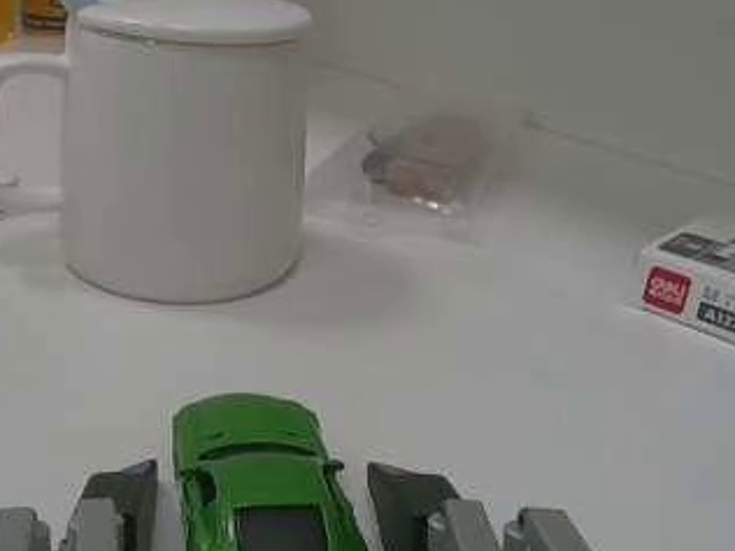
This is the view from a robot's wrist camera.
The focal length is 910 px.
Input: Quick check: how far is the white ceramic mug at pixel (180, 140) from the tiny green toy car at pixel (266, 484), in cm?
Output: Roughly 13.7 centimetres.
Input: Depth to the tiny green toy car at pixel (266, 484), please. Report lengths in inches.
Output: 7.7 inches from the camera.
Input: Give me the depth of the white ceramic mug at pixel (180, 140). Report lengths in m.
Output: About 0.291 metres.
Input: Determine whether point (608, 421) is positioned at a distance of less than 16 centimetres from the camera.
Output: no
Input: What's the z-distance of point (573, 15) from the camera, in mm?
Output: Estimated at 551 millimetres.
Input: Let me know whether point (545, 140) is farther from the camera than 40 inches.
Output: no
